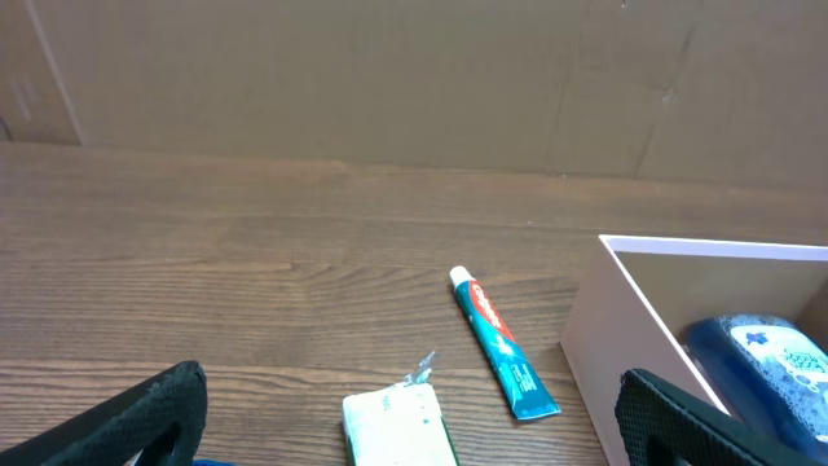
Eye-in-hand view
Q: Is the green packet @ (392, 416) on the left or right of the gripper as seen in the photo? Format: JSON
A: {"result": "left"}
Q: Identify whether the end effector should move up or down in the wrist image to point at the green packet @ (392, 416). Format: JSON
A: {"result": "down"}
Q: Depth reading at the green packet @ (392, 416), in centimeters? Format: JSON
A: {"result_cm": 24.0}
